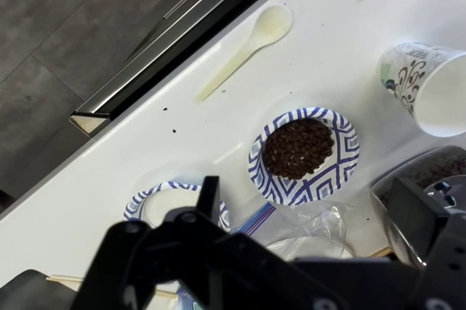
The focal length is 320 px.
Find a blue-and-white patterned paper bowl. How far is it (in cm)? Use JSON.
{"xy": [282, 190], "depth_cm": 45.5}
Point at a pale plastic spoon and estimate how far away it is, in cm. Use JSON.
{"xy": [273, 25], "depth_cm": 35.9}
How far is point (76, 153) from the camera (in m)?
0.44
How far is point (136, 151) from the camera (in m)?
0.43
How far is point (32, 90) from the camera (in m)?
1.21
